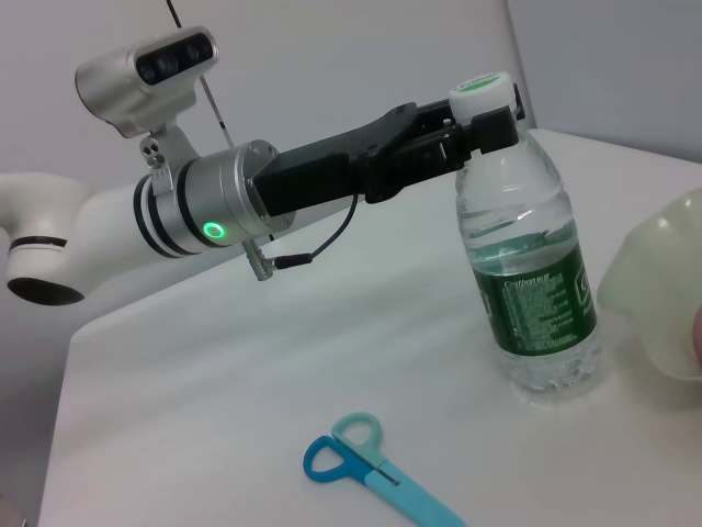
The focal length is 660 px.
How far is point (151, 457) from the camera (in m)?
0.456
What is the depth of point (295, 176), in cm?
37.2
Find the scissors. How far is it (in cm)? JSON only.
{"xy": [364, 463], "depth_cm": 37.3}
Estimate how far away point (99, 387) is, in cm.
57.5
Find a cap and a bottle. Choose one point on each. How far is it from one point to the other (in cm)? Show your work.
Cap: at (488, 92), depth ≈ 31.7 cm
Bottle: at (518, 230), depth ≈ 34.0 cm
Gap in the image plane ≈ 6.7 cm
Depth gap = 34.0 - 31.7 = 2.3 cm
Total distance = √(gap in the image plane² + depth gap²) = √(6.7² + 2.3²) = 7.1 cm
